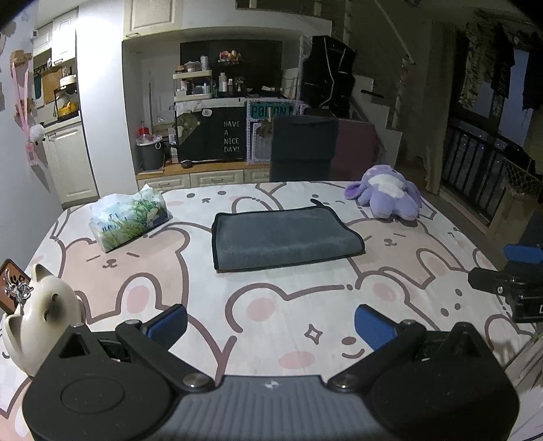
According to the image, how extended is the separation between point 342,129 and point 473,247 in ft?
5.388

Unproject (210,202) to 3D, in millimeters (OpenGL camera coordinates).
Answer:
(-157, 117, -643)

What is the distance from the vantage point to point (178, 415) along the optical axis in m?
0.045

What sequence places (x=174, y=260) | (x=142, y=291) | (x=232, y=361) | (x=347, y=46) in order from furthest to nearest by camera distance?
1. (x=347, y=46)
2. (x=174, y=260)
3. (x=142, y=291)
4. (x=232, y=361)

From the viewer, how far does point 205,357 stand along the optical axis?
1.056ft

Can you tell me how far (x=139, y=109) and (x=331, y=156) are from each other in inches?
71.25

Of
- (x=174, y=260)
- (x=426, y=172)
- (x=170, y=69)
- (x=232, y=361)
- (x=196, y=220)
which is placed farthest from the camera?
(x=426, y=172)

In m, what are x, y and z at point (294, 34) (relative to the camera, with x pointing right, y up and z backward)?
(0.203, 1.808, -1.579)

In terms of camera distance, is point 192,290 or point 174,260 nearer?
point 192,290

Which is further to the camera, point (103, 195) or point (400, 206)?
point (103, 195)

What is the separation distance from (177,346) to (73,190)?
250.0 centimetres

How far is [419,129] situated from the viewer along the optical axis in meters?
2.549

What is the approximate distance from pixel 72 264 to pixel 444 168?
11.558 ft

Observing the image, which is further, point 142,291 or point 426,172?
point 426,172

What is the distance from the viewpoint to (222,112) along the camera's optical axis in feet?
6.232

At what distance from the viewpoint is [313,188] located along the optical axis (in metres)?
0.738

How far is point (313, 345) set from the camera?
34.6 cm

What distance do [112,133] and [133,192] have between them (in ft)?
2.009

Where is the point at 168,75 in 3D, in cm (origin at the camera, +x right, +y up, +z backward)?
(-97.4, 163.1, -185.3)

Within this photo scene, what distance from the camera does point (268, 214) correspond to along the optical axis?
0.595 metres

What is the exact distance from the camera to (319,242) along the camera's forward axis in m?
0.498

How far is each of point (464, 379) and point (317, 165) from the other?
4.828 ft

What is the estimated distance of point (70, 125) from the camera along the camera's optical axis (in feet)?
4.941
